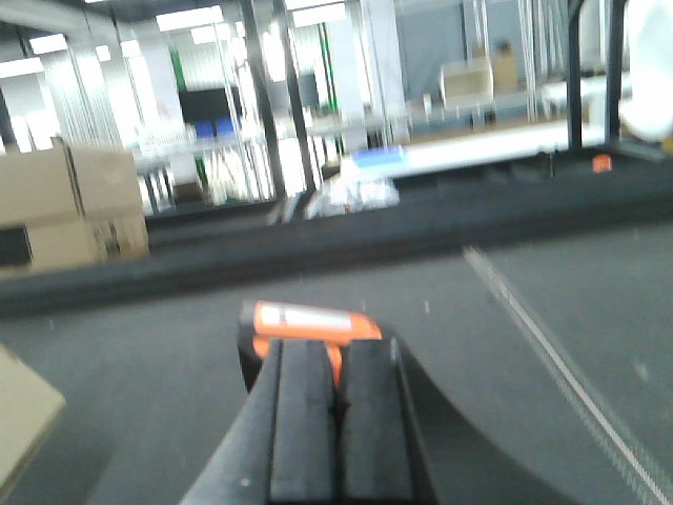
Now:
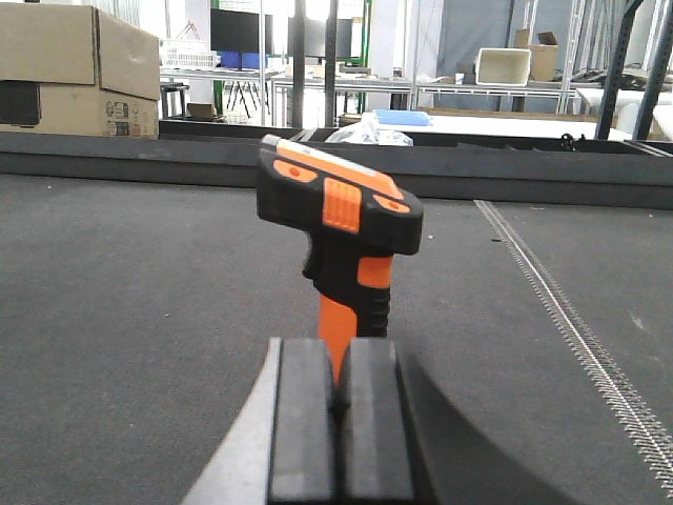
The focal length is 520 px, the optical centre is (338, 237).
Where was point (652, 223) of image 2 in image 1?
[638, 245]
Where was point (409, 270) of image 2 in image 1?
[413, 355]
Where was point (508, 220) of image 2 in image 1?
[499, 270]
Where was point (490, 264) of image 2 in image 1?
[490, 330]
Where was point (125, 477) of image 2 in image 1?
out of view
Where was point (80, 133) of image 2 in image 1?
[73, 264]
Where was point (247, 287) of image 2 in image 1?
hidden
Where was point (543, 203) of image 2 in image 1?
[530, 241]
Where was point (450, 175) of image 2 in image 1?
[435, 232]
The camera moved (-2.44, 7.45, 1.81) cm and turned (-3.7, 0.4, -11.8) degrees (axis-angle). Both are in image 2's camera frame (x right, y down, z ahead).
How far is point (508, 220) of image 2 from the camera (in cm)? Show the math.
Match in image 1: (499, 270)
Lens distortion: small
Without the rotation = (499, 270) rotated by (3.7, -0.4, 11.8) degrees = (488, 268)
Shift in y = 268 − 220 = 48 px
Pixels from centre = 268 − 237 = 31 px
Depth = (focal length × move down − pixels from centre × move ahead) ÷ shift = (520 × 7.45 − 31 × 1.81) ÷ 48 = (3874 − 56.11) ÷ 48 = 3817.89 ÷ 48 = 79.5 cm
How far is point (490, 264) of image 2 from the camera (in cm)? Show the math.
Match in image 1: (490, 330)
Lens distortion: small
Without the rotation = (490, 330) rotated by (3.7, -0.4, 11.8) degrees = (466, 324)
Shift in y = 324 − 264 = 60 px
Pixels from centre = 324 − 237 = 87 px
Depth = (focal length × move down − pixels from centre × move ahead) ÷ shift = (520 × 7.45 − 87 × 1.81) ÷ 60 = (3874 − 157.47) ÷ 60 = 3716.53 ÷ 60 = 61.9 cm
